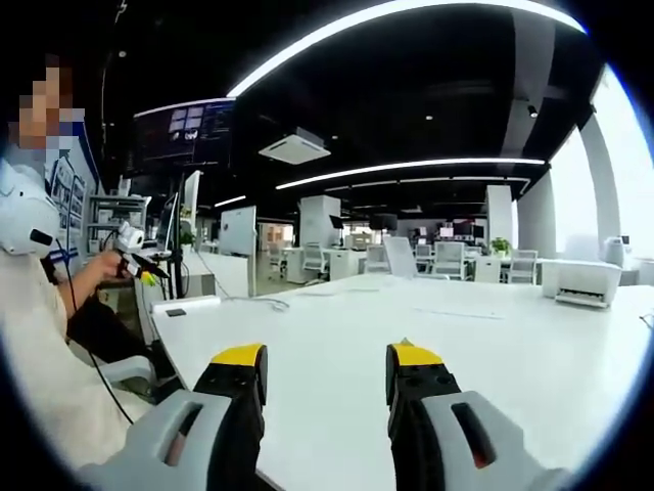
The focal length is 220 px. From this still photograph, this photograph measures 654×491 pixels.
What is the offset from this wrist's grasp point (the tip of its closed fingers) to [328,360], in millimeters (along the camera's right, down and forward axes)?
(-8, 126, 189)

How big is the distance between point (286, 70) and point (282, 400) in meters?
2.694

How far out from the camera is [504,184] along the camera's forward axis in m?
3.954

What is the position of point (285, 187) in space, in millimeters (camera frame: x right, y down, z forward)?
(-970, -1449, 4908)

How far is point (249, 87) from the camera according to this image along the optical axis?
1695mm

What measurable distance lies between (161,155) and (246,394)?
1.083 meters

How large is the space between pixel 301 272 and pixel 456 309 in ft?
13.364

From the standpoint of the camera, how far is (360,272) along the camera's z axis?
4175mm

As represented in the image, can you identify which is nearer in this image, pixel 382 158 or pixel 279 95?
pixel 279 95

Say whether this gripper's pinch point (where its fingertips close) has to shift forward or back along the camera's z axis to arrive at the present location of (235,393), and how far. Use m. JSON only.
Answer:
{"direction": "back", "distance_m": 0.067}

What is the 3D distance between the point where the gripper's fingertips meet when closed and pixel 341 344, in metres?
0.281

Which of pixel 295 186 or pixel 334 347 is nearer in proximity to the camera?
pixel 334 347

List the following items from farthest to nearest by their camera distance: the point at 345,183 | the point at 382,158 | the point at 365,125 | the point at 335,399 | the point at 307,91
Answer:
the point at 345,183
the point at 382,158
the point at 365,125
the point at 307,91
the point at 335,399

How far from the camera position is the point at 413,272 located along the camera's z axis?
167.7cm

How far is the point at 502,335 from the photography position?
1.075 ft

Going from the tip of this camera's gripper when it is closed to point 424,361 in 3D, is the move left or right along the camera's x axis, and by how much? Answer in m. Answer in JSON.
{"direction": "right", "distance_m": 0.034}

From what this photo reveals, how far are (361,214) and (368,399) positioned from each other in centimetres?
512.2

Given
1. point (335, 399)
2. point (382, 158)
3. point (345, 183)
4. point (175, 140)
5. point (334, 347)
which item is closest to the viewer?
point (335, 399)

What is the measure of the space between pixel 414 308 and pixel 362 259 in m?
3.644

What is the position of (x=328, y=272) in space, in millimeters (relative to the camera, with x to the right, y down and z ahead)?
(40, 476, 4295)

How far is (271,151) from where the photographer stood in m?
3.380

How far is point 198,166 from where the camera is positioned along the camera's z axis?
2.566ft

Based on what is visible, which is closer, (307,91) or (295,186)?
(307,91)

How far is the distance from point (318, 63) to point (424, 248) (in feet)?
15.523

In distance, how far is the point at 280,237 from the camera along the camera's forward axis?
5169 mm

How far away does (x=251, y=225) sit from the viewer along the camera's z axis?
8.073ft

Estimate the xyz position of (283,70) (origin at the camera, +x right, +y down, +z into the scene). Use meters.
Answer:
(-0.478, -1.989, 1.748)
